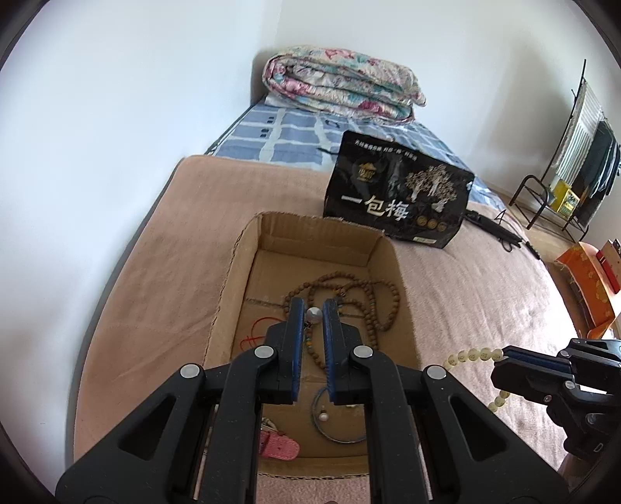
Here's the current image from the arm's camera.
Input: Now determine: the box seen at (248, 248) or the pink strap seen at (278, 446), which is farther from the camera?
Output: the box
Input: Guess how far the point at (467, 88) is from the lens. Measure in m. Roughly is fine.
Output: ~1.15 m
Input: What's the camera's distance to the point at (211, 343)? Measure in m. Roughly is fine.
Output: ~0.16 m
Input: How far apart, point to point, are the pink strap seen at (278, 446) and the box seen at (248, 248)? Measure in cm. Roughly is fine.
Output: ~21 cm
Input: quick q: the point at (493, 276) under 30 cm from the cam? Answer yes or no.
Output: no
